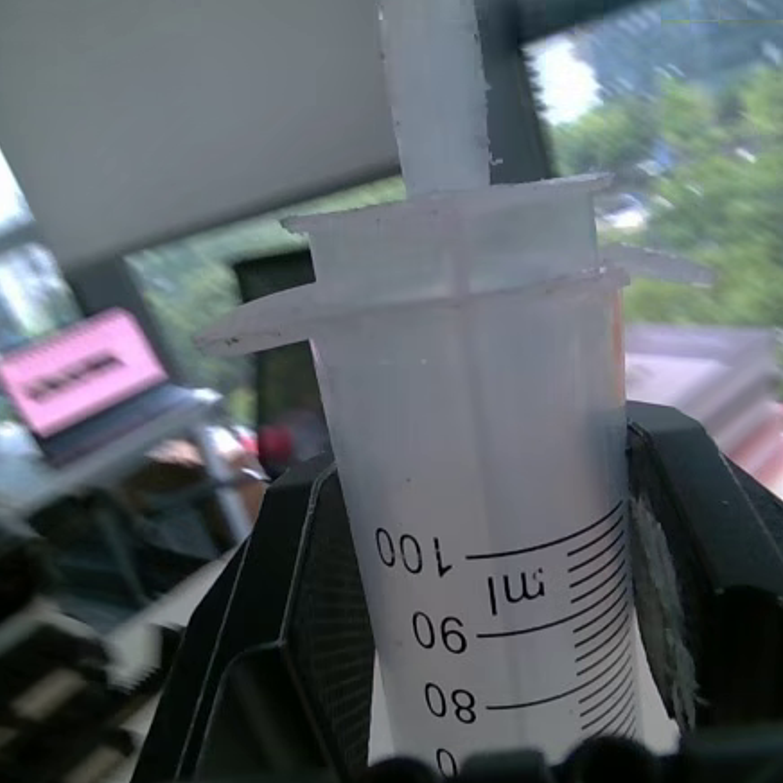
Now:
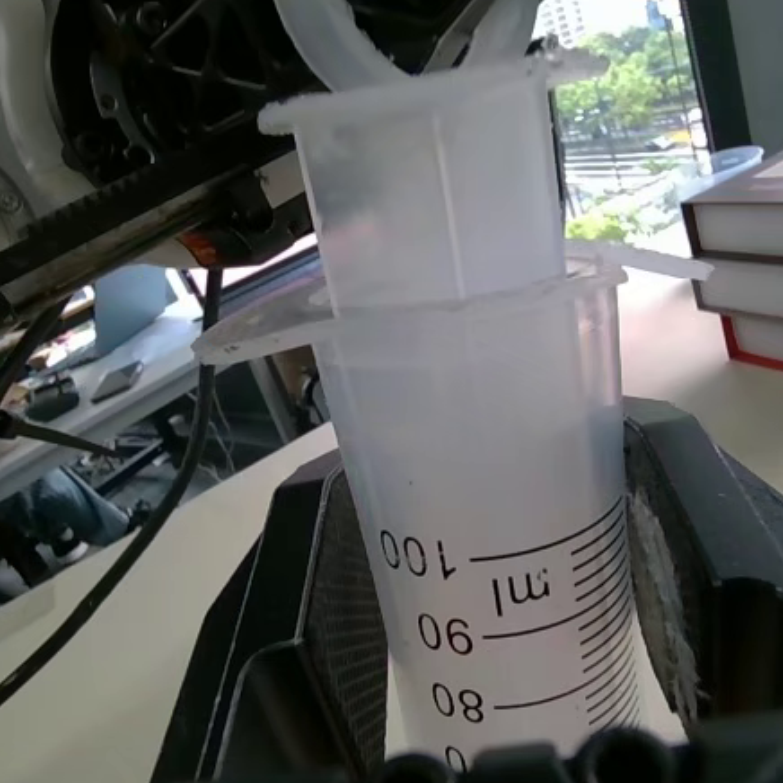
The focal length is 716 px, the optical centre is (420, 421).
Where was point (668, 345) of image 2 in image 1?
hidden
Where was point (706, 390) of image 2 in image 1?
hidden
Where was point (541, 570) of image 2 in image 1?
moved
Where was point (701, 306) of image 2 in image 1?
hidden
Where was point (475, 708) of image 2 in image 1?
moved
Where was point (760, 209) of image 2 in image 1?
hidden
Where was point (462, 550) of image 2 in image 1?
moved
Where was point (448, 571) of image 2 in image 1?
moved
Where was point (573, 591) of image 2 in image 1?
moved
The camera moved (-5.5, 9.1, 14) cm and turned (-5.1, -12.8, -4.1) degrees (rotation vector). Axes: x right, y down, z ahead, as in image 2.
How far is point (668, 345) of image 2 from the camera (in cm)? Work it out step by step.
Match in image 1: hidden, so can't triangulate
Depth ≈ 52.8 cm
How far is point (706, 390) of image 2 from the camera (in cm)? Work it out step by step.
Match in image 1: hidden, so can't triangulate
Depth ≈ 45.7 cm
